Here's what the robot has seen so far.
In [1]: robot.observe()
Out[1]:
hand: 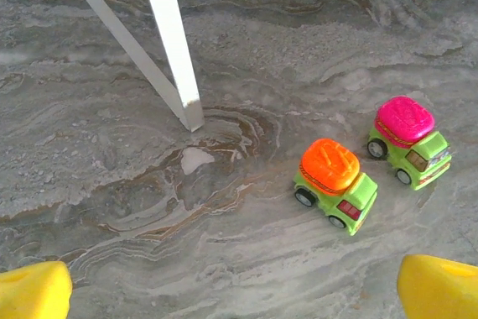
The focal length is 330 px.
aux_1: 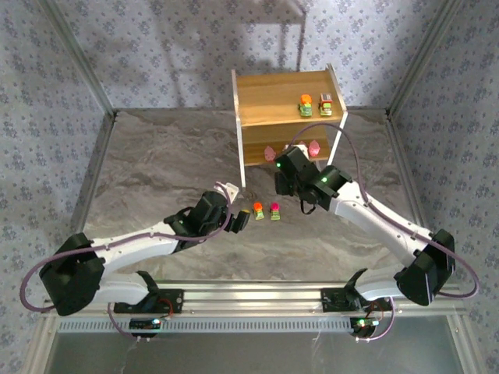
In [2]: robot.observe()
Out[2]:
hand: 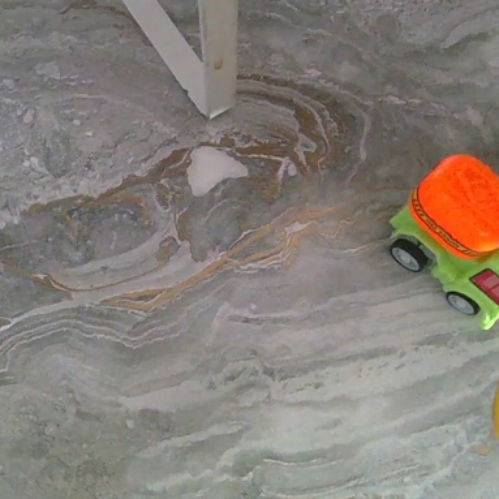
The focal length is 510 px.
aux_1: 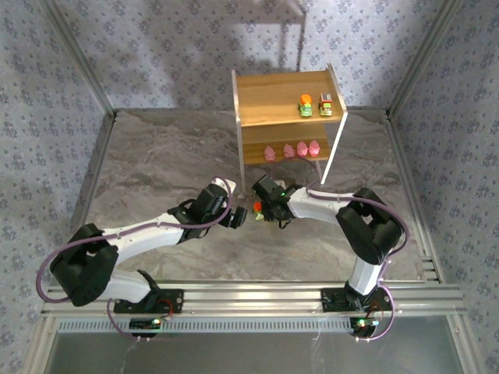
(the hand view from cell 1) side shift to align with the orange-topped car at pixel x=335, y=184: Right 5.6 cm
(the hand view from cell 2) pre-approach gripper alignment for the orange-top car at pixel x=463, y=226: Right 6.6 cm, then up 0.3 cm
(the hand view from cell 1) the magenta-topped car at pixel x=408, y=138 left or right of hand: Right
